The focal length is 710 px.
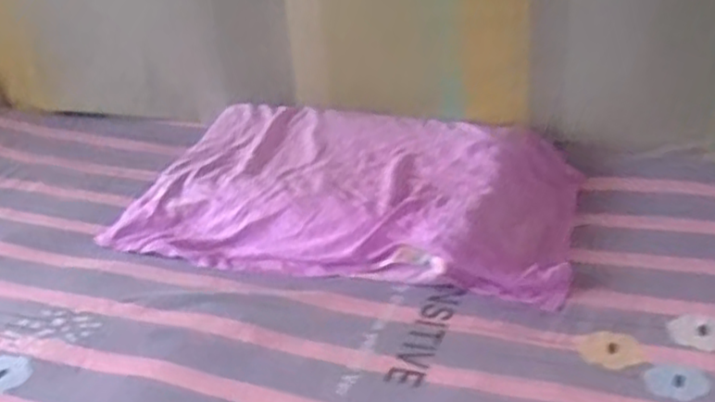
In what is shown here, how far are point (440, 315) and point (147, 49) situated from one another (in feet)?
2.828

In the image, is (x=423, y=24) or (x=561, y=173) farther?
(x=423, y=24)

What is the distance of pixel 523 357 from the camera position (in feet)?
2.870

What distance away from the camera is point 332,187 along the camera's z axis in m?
1.100

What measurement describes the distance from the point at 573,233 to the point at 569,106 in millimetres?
767

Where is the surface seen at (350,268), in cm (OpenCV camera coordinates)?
(-1.0, 9.7, 102.7)

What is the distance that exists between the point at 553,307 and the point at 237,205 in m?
0.499

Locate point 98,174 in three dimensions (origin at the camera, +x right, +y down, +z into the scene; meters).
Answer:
(-0.499, -0.051, 1.370)

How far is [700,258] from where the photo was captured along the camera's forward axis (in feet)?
3.332

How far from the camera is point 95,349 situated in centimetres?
91.6

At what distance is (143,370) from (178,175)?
390 mm

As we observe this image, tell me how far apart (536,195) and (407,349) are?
0.363m

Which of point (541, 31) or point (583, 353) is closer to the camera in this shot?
point (583, 353)

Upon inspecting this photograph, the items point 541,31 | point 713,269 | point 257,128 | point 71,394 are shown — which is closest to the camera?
point 71,394

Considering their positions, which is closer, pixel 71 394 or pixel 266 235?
pixel 71 394

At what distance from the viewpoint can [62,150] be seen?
1.471m

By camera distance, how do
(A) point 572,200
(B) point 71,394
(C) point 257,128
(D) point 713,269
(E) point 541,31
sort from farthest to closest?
1. (E) point 541,31
2. (C) point 257,128
3. (A) point 572,200
4. (D) point 713,269
5. (B) point 71,394

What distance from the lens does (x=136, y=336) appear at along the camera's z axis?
928 millimetres

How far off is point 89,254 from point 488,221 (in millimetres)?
627

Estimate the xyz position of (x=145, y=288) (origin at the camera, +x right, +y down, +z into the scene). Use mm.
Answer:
(-308, 128, 1037)

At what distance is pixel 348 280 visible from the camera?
3.342 ft

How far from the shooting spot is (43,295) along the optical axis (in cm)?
104.1

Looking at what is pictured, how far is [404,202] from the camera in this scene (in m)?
1.066
